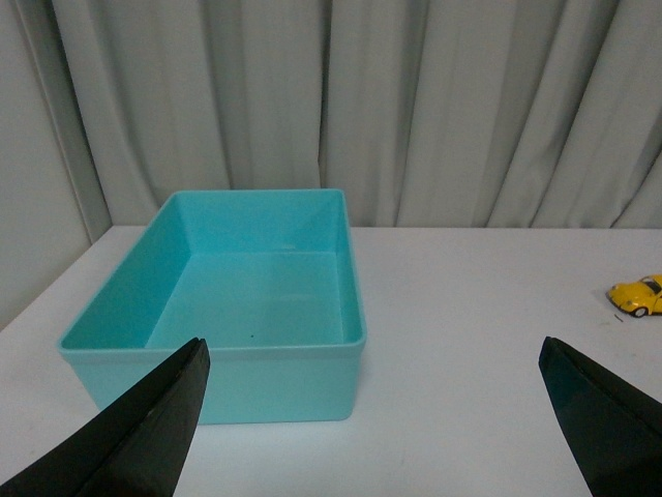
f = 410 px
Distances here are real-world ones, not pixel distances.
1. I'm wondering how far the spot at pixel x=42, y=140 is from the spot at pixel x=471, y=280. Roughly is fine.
0.61 m
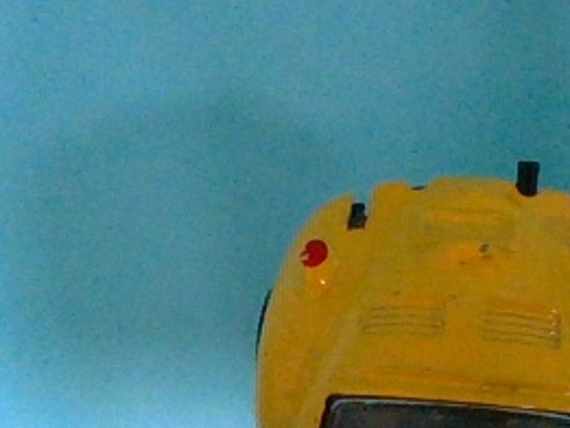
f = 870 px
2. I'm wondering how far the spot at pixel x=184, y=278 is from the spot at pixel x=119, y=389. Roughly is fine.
0.02 m
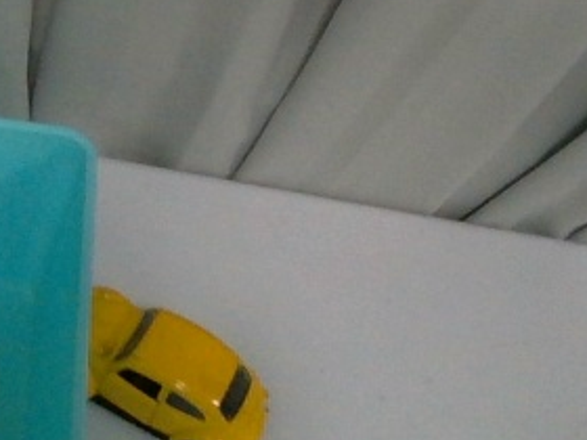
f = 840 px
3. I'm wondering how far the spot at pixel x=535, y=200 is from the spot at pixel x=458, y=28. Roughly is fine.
0.17 m
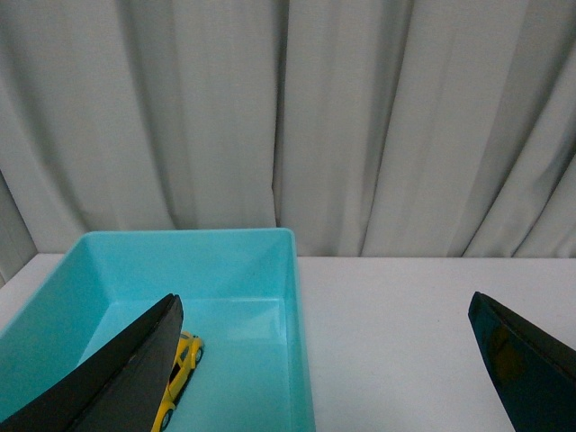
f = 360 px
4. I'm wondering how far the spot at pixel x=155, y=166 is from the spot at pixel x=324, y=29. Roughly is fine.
0.25 m
